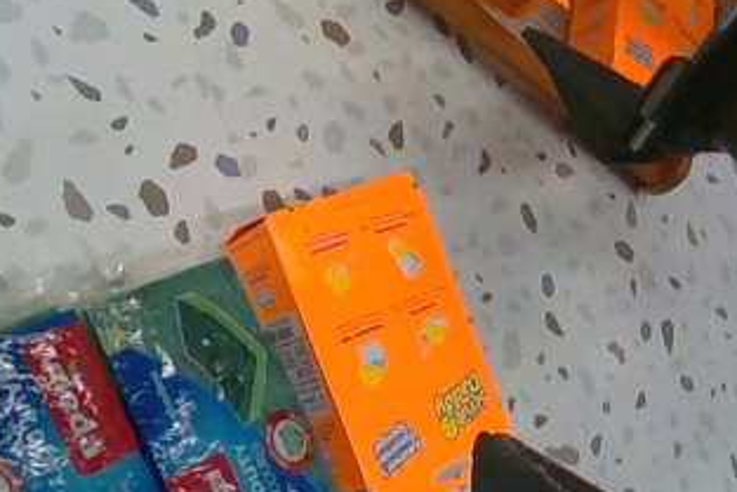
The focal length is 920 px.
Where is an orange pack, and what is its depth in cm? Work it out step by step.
Pixel: (344, 271)
Edges: (315, 201), (451, 491)
Size in the image = √((451 - 315)² + (491 - 201)²) = 320 px
Actual size ≈ 15.2 cm
Distance = focal length · actual size / size in the image = 920 · 15.2 / 320 = 43.7 cm
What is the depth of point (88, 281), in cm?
39.8
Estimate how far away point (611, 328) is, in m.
0.611
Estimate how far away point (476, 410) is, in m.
0.459
